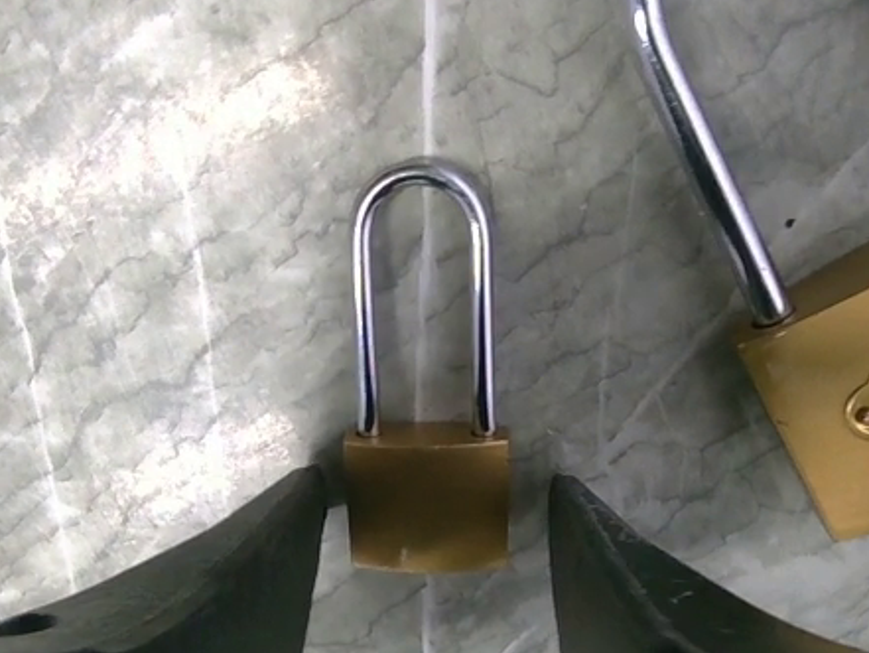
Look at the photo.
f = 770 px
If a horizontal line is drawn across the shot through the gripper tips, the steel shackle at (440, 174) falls above it.
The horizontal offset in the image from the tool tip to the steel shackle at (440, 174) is 1 mm to the right.
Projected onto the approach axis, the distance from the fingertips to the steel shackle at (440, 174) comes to 30 mm.
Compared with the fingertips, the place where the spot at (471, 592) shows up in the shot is lower.
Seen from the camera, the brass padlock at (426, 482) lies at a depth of 140 mm.
